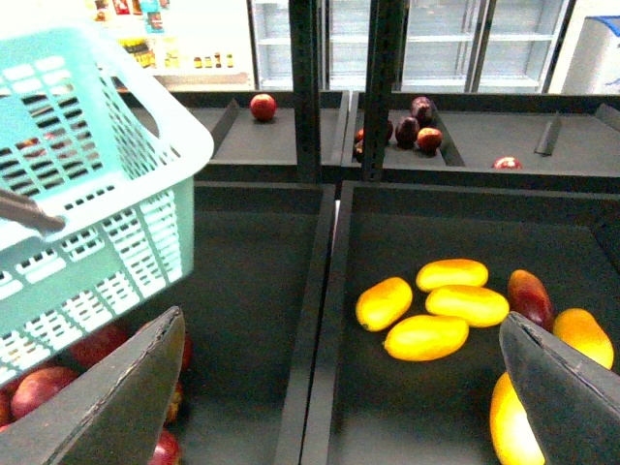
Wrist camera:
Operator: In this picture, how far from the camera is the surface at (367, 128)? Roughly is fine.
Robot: About 824 millimetres from the camera.
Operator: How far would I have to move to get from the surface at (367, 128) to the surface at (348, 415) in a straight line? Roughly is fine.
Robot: Somewhere around 573 millimetres.
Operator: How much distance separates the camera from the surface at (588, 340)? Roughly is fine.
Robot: Close to 525 millimetres.
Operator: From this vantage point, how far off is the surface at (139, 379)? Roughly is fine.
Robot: Its depth is about 77 millimetres.
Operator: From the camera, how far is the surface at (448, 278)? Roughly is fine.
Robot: The surface at (448, 278) sits about 641 millimetres away.
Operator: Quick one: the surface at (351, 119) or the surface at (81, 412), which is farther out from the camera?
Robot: The surface at (351, 119) is more distant.
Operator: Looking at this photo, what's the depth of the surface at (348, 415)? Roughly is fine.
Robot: The depth is 490 millimetres.
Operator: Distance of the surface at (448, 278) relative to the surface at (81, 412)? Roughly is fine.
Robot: Around 638 millimetres, point to point.
